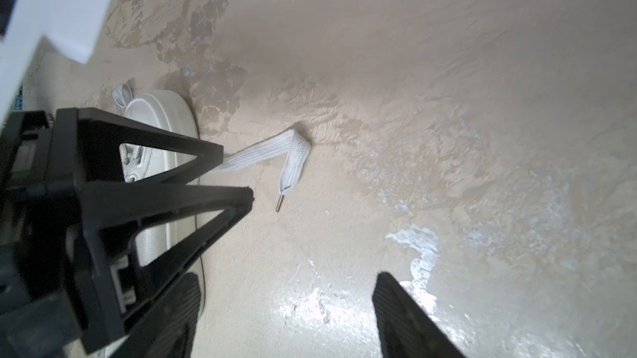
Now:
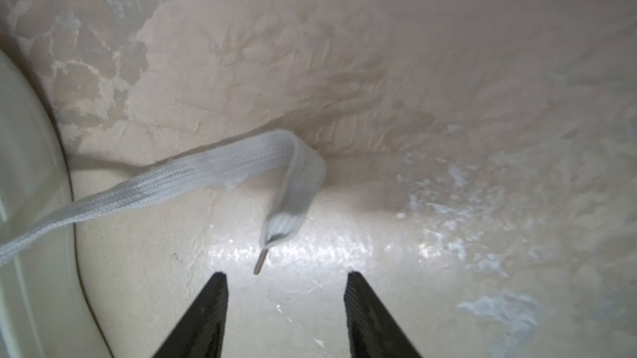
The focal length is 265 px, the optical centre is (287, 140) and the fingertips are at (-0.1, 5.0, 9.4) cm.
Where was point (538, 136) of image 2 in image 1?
[414, 128]
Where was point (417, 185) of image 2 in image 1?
[357, 158]
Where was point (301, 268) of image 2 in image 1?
[301, 209]
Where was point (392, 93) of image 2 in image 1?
[341, 111]
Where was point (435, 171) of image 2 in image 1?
[365, 150]
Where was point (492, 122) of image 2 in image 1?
[390, 122]
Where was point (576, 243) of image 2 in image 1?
[448, 191]
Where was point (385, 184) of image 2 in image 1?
[341, 158]
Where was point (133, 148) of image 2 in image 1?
[229, 144]
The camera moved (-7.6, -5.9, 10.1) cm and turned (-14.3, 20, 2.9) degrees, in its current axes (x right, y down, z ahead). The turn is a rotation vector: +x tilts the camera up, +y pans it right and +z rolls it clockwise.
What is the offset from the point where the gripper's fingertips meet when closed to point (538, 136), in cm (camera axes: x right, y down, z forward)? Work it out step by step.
Match in image 1: (414, 128)
Lens distortion: small
With the camera's turn undone = (414, 128) rotated by (14.3, -20, -2.9) degrees = (313, 60)
Shift in x = 313 - 538 = -225 px
Pixels from centre = 313 - 287 = 26 px
Depth = (focal length * move right - pixels from centre * move ahead) / shift = (265 * (-7.6) - 26 * 10.1) / (-225) = (-2014 - 262.6) / (-225) = -2276.6 / (-225) = 10.1 cm
Right of the camera = (x - centre x) * depth / focal length = (538 - 287) * 10.1 / 265 = 9.6 cm
Down from the camera = (y - centre y) * depth / focal length = (136 - 140) * 10.1 / 265 = -0.2 cm
From the fingertips = (right, down, depth) - fingertips = (9.6, -0.2, 10.1) - (-0.1, 5.0, 9.4) = (9.7, -5.2, 0.7) cm
Between the fingers? no
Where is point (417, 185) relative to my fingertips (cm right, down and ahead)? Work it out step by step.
Match in image 1: (357, 158)
Lens distortion: small
With the camera's turn undone = (357, 158) rotated by (14.3, -20, -2.9) degrees = (262, 90)
Shift in x = 262 - 417 = -155 px
Pixels from centre = 262 - 287 = -25 px
Depth = (focal length * move right - pixels from centre * move ahead) / shift = (265 * (-7.6) - (-25) * 10.1) / (-155) = (-2014 - (-252.5)) / (-155) = -1761.5 / (-155) = 11.4 cm
Right of the camera = (x - centre x) * depth / focal length = (417 - 287) * 11.4 / 265 = 5.6 cm
Down from the camera = (y - centre y) * depth / focal length = (185 - 140) * 11.4 / 265 = 1.9 cm
From the fingertips = (right, down, depth) - fingertips = (5.6, 1.9, 11.4) - (-0.1, 5.0, 9.4) = (5.7, -3.1, 2.0) cm
Between the fingers? no
